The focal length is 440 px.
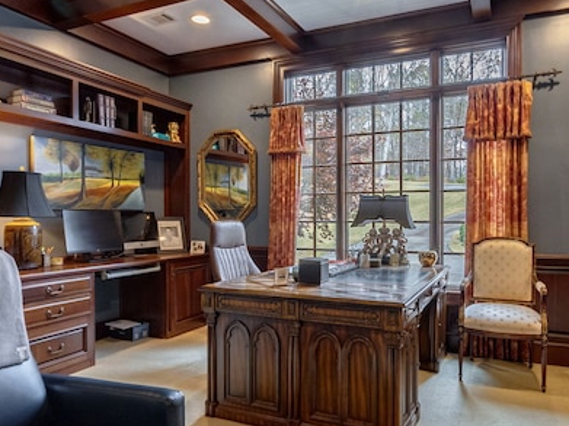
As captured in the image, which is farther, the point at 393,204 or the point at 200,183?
the point at 200,183

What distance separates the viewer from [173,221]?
16.9 feet

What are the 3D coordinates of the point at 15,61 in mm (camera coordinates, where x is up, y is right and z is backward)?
(1162, -2059, -3568)

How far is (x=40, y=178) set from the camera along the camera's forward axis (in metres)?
3.69

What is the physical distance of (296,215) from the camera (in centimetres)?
461

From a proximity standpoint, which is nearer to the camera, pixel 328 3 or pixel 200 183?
pixel 328 3

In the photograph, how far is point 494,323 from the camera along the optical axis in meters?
3.07

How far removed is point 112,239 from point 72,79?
59.7 inches

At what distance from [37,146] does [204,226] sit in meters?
1.88

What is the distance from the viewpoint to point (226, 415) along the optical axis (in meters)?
2.69

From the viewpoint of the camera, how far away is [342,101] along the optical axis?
178 inches

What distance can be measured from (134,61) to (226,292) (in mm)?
3498

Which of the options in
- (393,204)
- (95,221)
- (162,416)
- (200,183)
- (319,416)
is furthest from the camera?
(200,183)

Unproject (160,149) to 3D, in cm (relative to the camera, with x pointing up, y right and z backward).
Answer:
(75, -144, -530)

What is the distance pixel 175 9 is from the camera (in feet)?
13.6

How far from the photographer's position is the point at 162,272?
451cm

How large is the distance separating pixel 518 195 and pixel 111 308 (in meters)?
4.15

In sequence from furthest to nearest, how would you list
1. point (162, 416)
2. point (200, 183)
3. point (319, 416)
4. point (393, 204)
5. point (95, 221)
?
point (200, 183) > point (95, 221) > point (393, 204) > point (319, 416) > point (162, 416)

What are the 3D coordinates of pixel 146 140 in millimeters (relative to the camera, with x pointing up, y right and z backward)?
(753, -1420, -4696)

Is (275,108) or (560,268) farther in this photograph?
(275,108)

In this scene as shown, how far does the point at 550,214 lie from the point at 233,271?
2726 mm

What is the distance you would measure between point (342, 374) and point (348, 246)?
231cm

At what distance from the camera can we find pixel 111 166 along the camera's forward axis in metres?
4.73
